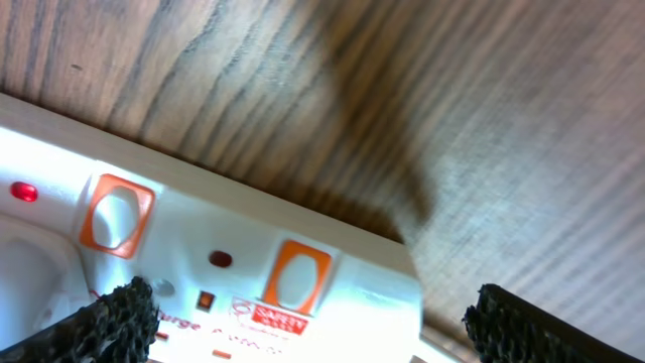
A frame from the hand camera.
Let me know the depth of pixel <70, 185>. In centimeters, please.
around 8.7 cm
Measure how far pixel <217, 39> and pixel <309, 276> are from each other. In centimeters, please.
around 7.4 cm
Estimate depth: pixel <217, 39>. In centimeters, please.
around 9.3 cm
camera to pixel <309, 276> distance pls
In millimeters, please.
around 98 mm
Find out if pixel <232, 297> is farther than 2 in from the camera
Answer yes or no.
yes
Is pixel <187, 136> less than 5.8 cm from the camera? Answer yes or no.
no
